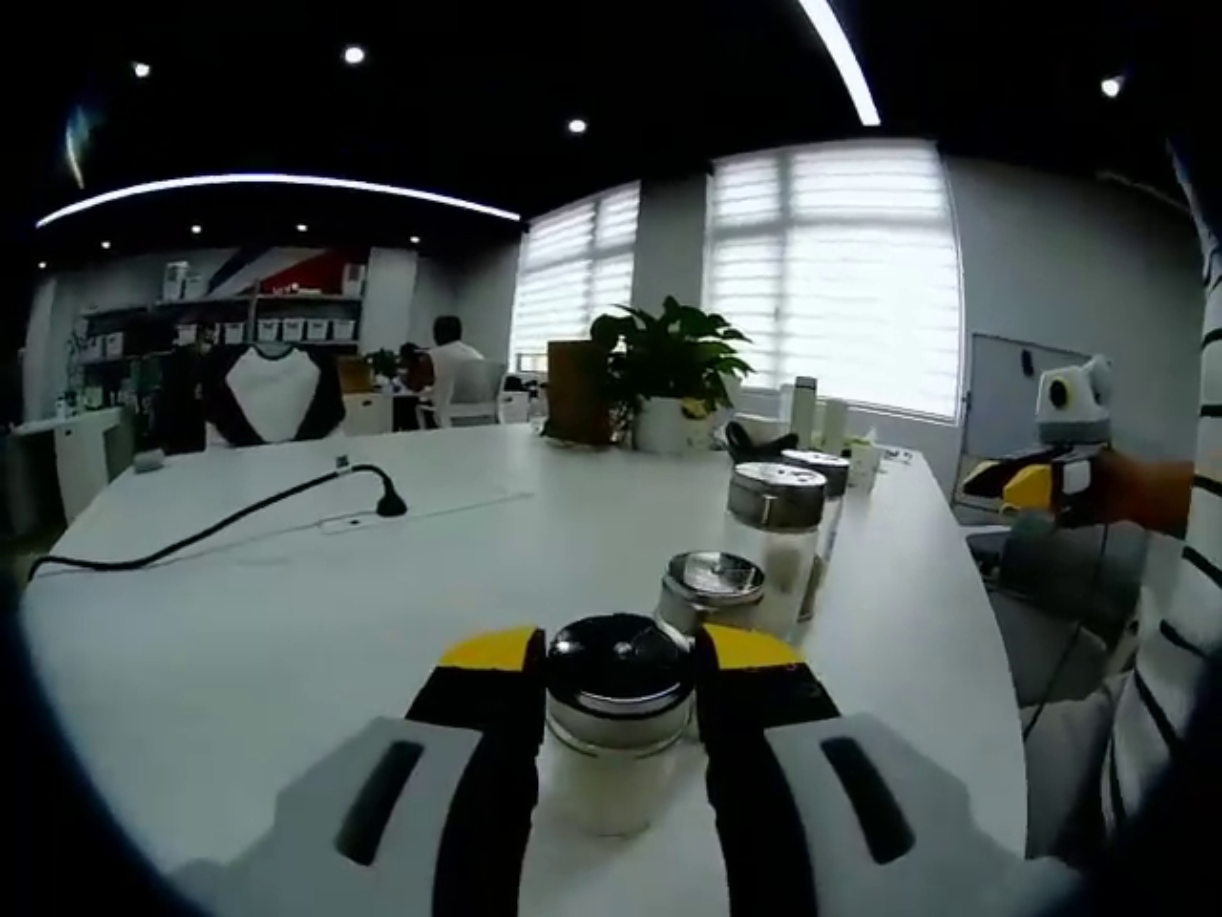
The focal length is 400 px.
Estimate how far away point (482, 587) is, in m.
0.283
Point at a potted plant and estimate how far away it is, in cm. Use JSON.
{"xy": [673, 358], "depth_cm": 88.6}
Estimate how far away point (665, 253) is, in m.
2.710
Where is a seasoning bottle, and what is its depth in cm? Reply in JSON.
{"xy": [774, 505], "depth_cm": 18.3}
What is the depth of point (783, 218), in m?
2.122
